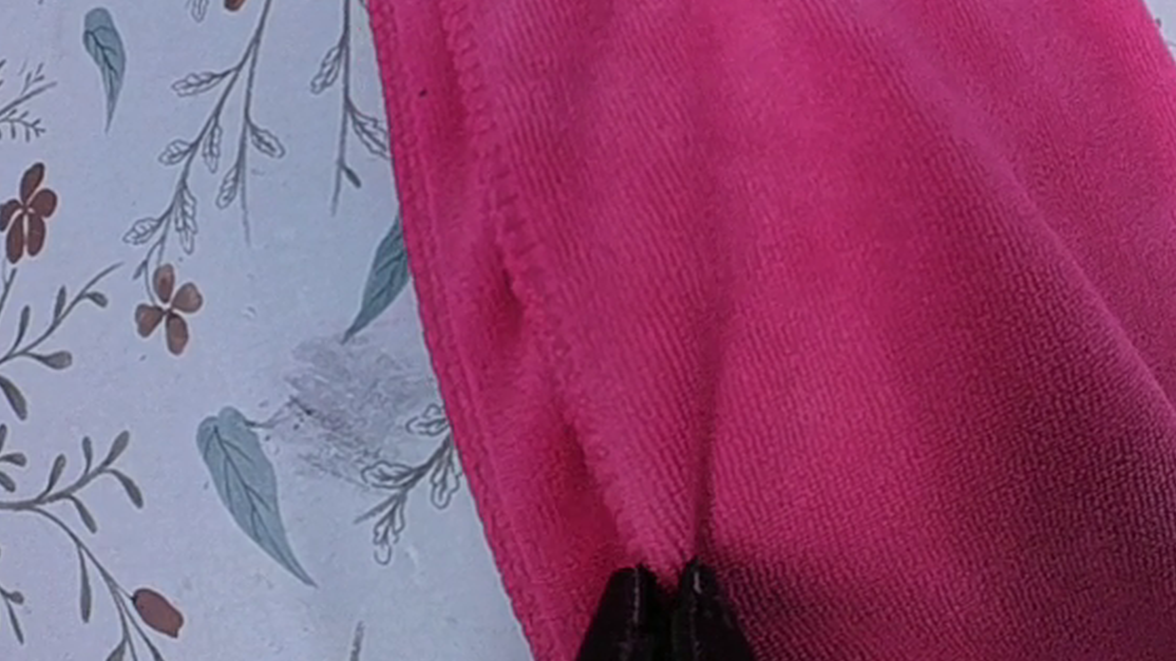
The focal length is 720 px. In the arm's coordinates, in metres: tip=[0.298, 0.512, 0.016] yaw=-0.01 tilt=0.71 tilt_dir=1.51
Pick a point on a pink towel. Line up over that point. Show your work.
Pink towel: pixel (839, 277)
Spot straight below the gripper: (661, 590)
Gap right in the picture: about 0.028 m
Gap up in the picture: about 0.045 m
Picture right, in the arm's axes = (cos(yaw), sin(yaw)) = (cos(-0.01), sin(-0.01)) = (1.000, -0.010)
Picture up, in the arm's axes = (-sin(yaw), cos(yaw)) = (0.010, 1.000)
Move = gap right * picture right + gap up * picture up = 0.028 * (1.000, -0.010) + 0.045 * (0.010, 1.000) = (0.028, 0.045) m
Goal = tip + move = (0.298, 0.512) + (0.028, 0.045) = (0.326, 0.557) m
Distance to move = sqrt(0.028^2 + 0.045^2) = 0.053 m
Lined up before moving (within 0.02 m)? 0.053 >= 0.02, so no
